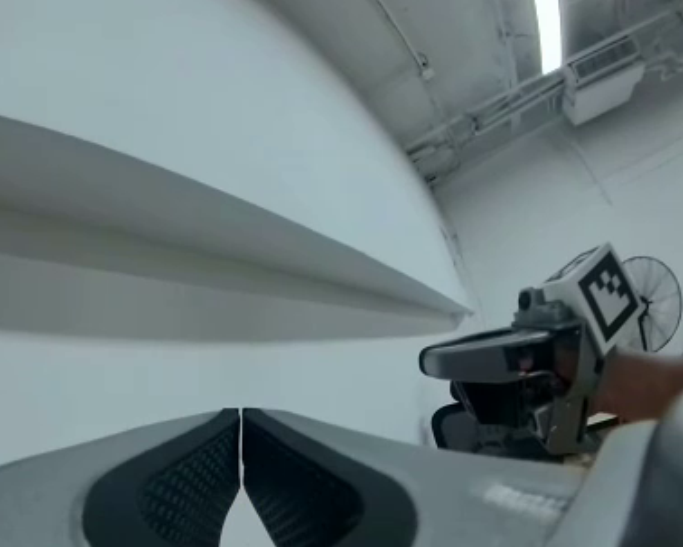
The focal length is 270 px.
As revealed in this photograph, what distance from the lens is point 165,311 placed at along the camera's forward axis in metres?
0.339

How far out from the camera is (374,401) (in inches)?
31.05

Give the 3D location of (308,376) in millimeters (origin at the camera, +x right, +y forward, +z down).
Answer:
(-64, 571, 223)

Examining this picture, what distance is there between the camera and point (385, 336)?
39.97 inches

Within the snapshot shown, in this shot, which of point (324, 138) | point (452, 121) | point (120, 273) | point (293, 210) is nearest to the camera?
point (120, 273)

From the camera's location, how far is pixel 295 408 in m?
0.506

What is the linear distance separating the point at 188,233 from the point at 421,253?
101.4 cm

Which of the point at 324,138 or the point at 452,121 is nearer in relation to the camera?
the point at 324,138

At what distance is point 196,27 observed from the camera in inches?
15.96

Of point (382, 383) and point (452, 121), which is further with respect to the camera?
point (452, 121)

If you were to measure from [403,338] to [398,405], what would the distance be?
1.015 ft

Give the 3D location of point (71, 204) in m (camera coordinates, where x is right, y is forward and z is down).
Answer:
(-0.316, 0.217, -0.089)

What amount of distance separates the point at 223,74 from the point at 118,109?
0.938 feet

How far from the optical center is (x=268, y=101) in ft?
1.685

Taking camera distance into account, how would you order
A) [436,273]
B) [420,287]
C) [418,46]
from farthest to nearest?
[418,46] → [436,273] → [420,287]

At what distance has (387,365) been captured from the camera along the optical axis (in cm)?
94.2

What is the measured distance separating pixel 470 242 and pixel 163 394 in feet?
11.433

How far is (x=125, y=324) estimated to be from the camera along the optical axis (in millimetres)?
280

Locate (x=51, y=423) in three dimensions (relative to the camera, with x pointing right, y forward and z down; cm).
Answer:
(-30.0, 16.2, 17.4)

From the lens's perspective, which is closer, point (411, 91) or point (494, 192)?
point (411, 91)

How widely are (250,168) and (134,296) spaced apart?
0.824 ft

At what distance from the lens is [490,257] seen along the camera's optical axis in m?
3.161

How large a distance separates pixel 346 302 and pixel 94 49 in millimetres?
802
